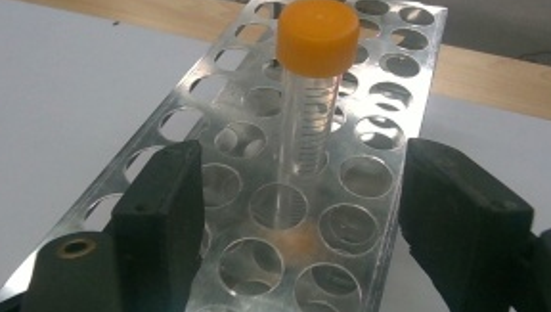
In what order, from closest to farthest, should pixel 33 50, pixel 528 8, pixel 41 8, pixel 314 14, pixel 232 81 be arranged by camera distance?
1. pixel 314 14
2. pixel 232 81
3. pixel 33 50
4. pixel 41 8
5. pixel 528 8

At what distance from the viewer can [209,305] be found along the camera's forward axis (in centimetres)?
11.3

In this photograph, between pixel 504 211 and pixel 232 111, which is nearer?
pixel 504 211

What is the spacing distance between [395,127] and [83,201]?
115 mm

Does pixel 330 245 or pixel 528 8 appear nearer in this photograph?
pixel 330 245

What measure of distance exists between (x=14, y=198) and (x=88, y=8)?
23.9cm

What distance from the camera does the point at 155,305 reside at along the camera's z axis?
0.071 meters

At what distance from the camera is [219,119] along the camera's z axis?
6.44 inches

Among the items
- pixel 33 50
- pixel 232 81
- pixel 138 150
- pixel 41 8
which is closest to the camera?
pixel 138 150

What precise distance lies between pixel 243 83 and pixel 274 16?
63 mm

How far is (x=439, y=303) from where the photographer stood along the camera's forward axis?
192 mm

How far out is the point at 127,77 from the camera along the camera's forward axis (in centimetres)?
29.6

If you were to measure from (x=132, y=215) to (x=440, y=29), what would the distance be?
19.3cm

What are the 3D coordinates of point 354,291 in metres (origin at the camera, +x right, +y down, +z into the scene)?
(0.023, 0.039, 0.117)

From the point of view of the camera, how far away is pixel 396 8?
0.226m

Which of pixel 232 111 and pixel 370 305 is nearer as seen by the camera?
pixel 370 305

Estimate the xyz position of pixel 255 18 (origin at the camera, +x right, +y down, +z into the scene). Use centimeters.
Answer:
(-1.0, -7.0, 21.6)

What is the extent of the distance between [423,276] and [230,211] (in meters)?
0.117

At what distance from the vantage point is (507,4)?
1793mm

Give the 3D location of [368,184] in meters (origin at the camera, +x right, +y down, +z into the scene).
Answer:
(0.032, 0.010, 0.142)

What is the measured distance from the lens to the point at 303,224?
131 mm

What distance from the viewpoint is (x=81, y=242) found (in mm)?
68
